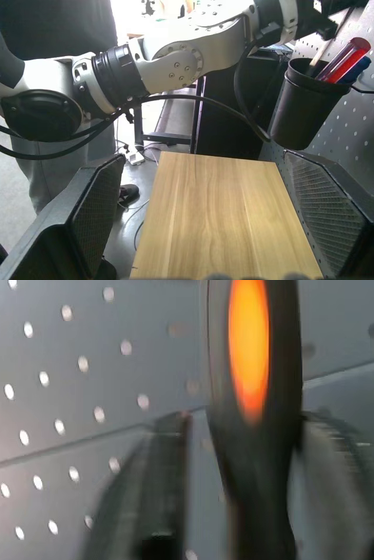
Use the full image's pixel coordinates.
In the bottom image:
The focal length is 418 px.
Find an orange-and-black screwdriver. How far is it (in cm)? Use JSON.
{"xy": [250, 377], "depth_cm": 9.5}
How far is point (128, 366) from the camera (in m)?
0.18
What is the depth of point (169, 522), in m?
0.07
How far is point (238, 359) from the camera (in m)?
0.10
